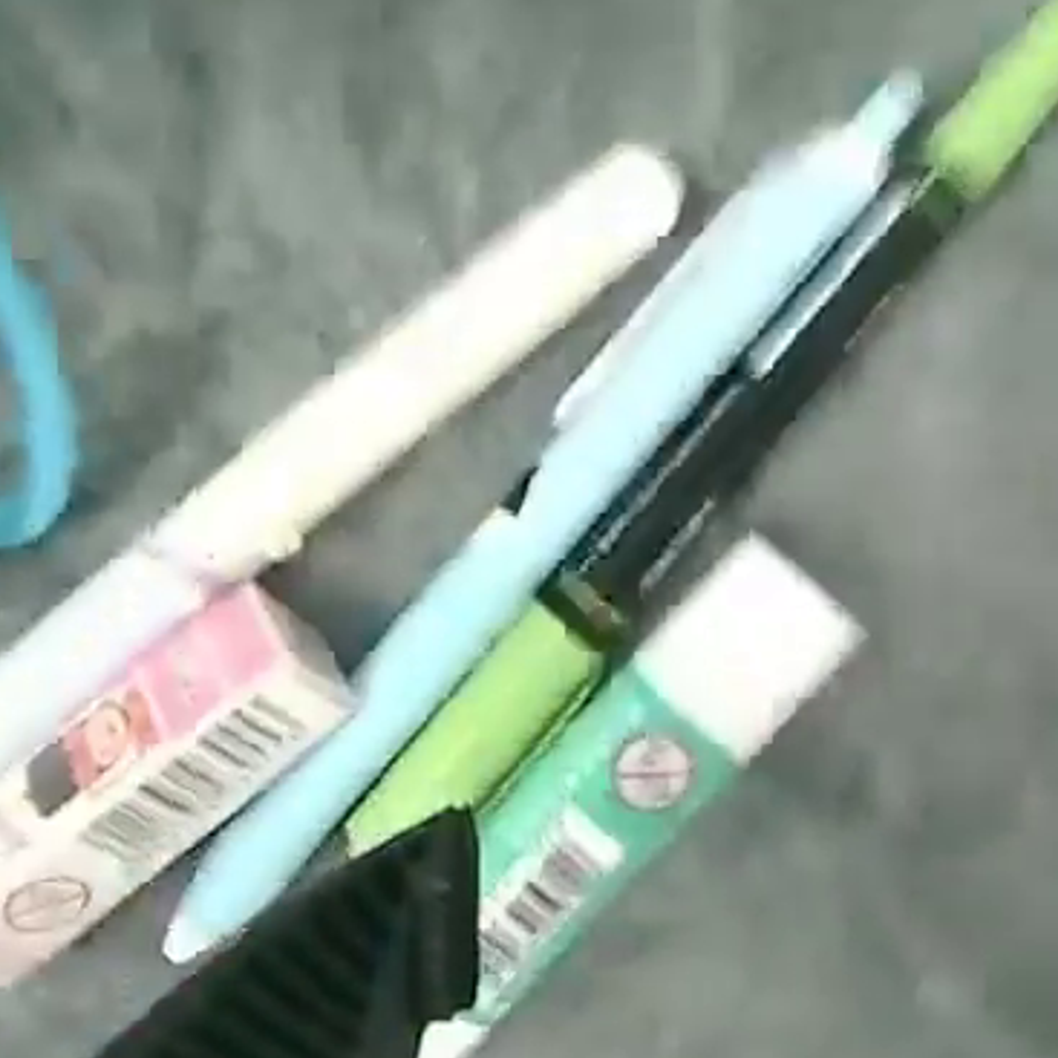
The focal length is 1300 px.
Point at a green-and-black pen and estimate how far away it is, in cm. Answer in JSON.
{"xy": [797, 364], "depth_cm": 16.0}
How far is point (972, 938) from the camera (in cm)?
18.5
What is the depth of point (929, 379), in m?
0.172
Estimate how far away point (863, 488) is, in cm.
17.3
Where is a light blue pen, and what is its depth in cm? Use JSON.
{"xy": [566, 511], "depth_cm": 16.0}
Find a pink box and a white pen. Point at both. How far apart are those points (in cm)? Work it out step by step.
Pink box: pixel (119, 782), depth ≈ 15.3 cm
White pen: pixel (223, 537), depth ≈ 15.7 cm
Gap across the image ≈ 3.1 cm
Depth gap = 15.7 - 15.3 = 0.4 cm
Distance = √(gap across the image² + depth gap²) = √(3.1² + 0.4²) = 3.1 cm
